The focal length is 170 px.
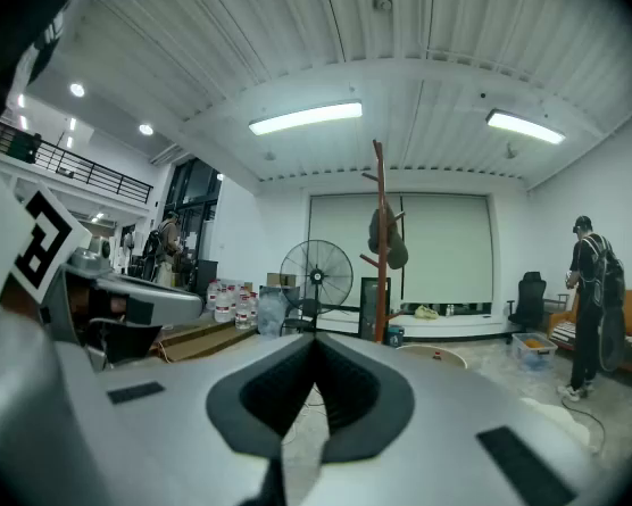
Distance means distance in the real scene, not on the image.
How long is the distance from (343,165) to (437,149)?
154.9 cm

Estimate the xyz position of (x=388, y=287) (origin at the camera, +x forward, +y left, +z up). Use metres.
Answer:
(2.070, -0.917, -0.436)

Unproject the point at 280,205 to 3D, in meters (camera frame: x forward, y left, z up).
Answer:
(3.399, 0.735, 0.982)

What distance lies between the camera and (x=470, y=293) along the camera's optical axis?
7.738 ft

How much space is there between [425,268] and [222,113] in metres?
3.732

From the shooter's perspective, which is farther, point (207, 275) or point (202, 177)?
point (202, 177)

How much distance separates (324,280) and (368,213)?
182.4 centimetres

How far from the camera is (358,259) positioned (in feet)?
9.916

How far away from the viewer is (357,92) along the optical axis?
135.8cm

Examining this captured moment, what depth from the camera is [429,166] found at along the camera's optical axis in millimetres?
2478

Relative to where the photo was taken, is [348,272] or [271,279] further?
[271,279]

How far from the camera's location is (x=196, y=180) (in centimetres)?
468.9

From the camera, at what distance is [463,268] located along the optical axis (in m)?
2.450

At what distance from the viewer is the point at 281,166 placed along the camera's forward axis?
2926 millimetres

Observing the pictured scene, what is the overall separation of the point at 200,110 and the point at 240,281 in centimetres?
297.5

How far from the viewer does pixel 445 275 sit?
254.2 cm

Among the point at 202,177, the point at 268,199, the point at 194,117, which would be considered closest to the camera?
the point at 194,117

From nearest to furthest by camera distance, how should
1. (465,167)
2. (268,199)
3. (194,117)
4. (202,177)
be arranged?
1. (194,117)
2. (465,167)
3. (268,199)
4. (202,177)

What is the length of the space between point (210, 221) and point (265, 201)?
212.1cm

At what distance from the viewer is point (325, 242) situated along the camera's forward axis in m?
1.823

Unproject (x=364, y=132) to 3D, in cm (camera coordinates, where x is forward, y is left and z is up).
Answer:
(195.8, -64.8, 160.8)

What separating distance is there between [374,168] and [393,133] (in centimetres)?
92.7

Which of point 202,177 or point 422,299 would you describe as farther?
point 202,177
